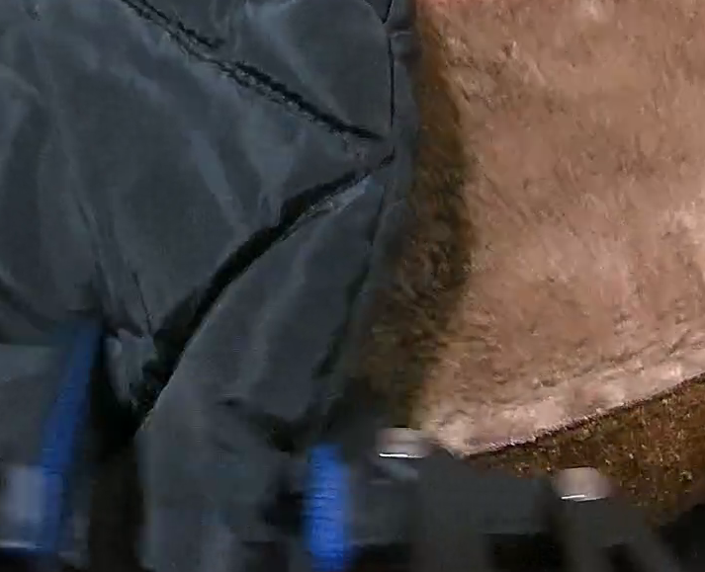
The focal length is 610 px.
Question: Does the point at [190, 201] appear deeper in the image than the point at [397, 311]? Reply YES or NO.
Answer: NO.

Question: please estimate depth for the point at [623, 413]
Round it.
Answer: About 11 centimetres.

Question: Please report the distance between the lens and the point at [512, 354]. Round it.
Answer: About 12 centimetres from the camera.

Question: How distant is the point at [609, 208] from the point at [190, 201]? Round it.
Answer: Straight line: 8 centimetres.

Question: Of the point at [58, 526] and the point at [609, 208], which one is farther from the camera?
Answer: The more distant is the point at [609, 208].

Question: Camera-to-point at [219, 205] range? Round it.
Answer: Close to 9 centimetres.

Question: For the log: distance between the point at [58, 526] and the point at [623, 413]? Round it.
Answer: 10 centimetres or so.

